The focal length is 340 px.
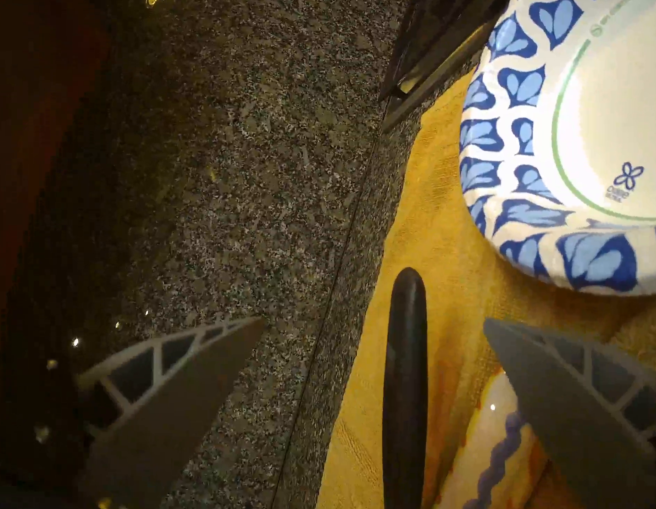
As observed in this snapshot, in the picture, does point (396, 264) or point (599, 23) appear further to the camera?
point (396, 264)

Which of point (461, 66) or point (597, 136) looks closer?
point (597, 136)

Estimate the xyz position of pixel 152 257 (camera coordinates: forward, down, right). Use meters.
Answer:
(0.478, 0.006, -0.246)

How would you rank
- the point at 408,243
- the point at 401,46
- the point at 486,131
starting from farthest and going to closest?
the point at 401,46
the point at 408,243
the point at 486,131

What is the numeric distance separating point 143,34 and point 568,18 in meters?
0.593

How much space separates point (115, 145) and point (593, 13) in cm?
56.2

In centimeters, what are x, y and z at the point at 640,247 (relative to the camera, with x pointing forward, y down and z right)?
(5.9, -0.1, 6.7)

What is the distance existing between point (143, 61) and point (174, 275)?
33.2 cm

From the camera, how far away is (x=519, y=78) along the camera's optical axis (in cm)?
15.0

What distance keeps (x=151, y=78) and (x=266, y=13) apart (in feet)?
0.730

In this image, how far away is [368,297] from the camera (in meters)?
0.374

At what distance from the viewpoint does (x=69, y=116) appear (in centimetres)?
45.1

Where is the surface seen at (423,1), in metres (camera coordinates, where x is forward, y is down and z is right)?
(0.425, -0.364, 0.132)

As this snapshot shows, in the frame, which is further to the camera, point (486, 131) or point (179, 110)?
point (179, 110)

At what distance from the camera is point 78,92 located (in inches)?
17.68

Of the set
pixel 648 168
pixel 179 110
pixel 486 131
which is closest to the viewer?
pixel 648 168

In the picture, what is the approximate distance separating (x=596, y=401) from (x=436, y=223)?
201 millimetres

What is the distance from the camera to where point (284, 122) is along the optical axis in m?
0.528

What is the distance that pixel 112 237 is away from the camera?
1.533 feet

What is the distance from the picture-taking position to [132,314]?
1.538 ft

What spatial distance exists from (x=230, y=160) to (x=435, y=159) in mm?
338

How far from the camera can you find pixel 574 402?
6.4 centimetres

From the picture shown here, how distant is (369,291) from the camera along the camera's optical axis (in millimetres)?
375
